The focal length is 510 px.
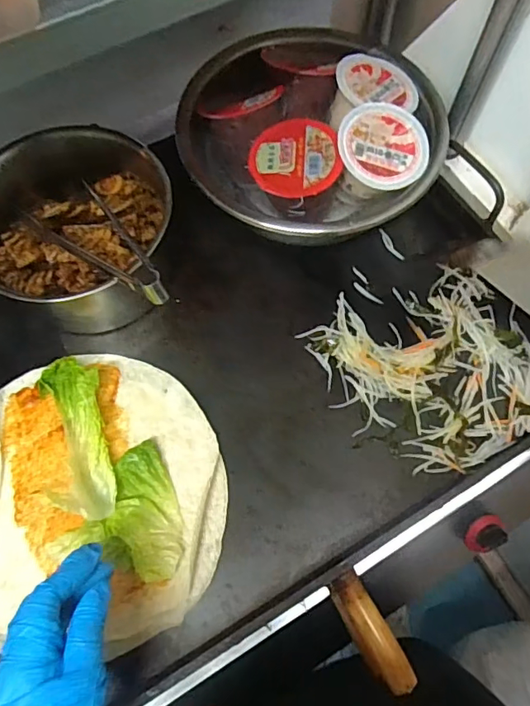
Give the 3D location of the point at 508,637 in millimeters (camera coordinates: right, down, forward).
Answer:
(373, 436, 779)

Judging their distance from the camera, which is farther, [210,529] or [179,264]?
[179,264]

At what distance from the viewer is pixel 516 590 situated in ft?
3.76

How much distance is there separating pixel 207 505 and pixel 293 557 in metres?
0.09

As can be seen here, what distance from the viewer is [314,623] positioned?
0.73 m

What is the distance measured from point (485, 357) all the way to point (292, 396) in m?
0.20

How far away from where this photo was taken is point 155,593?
44.2cm

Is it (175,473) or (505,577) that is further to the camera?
(505,577)

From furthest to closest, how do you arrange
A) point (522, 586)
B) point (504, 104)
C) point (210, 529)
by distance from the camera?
point (522, 586) → point (504, 104) → point (210, 529)

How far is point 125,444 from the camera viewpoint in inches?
19.11

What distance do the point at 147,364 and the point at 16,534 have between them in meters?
0.20

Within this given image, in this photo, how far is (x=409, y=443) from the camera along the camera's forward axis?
0.49m

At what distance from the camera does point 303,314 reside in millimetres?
543

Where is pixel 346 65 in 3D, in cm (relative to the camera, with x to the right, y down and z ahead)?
(8.7, -30.9, 54.8)

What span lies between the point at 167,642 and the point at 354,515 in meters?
0.19

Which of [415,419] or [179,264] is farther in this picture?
[179,264]

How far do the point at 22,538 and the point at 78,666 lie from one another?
180mm

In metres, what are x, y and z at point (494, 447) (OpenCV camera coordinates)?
(0.217, 0.089, 0.481)

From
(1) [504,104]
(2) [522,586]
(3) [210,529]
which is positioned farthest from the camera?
(2) [522,586]

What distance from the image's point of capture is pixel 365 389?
504mm

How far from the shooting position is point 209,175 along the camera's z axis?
0.58 meters

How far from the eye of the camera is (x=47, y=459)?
1.590 feet

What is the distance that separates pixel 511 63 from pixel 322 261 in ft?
0.91
